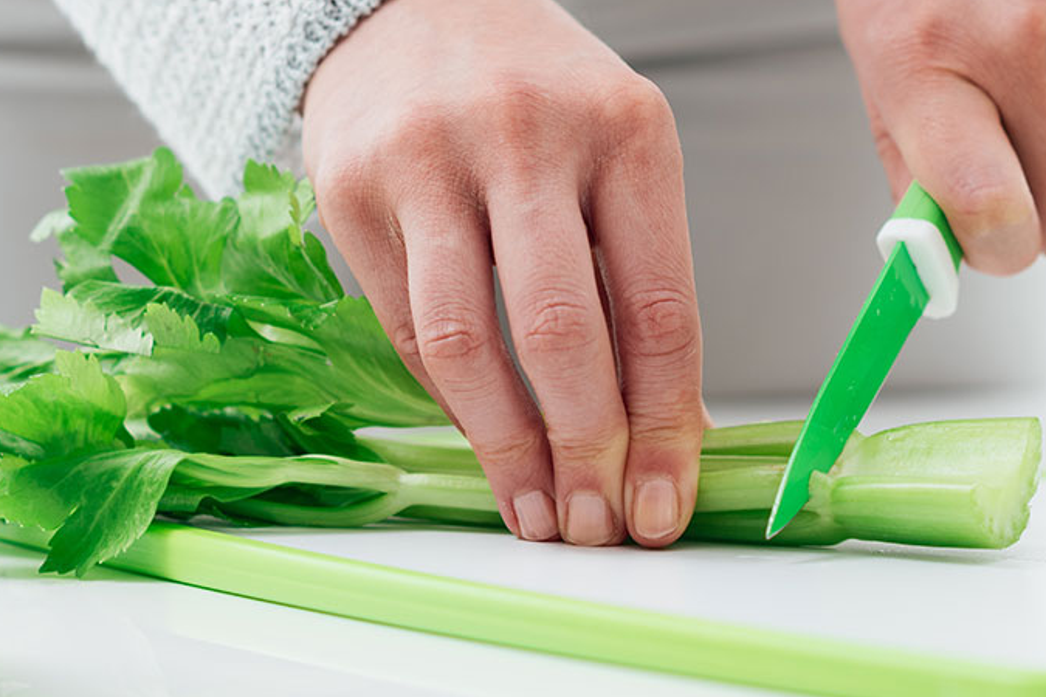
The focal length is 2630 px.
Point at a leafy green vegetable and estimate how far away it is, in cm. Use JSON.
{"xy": [296, 403], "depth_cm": 73.3}
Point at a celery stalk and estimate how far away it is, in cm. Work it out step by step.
Location: (727, 494)
Edge pixels: (177, 479), (1032, 487)
Apparent span = √((1032 − 177)² + (487 − 479)²) = 855 px
True span ≈ 23.4 cm
Distance from the camera = focal length × true span / apparent span = 2630 × 23.4 / 855 = 72.0 cm
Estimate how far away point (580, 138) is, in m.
0.701
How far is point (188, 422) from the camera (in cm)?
73.3
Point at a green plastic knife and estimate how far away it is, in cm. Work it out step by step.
Location: (876, 341)
Edge pixels: (772, 535), (942, 211)
Apparent span = √((942 − 772)² + (535 − 211)²) = 366 px
True span ≈ 10.3 cm
Distance from the camera = focal length × true span / apparent span = 2630 × 10.3 / 366 = 74.0 cm
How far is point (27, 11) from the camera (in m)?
1.083
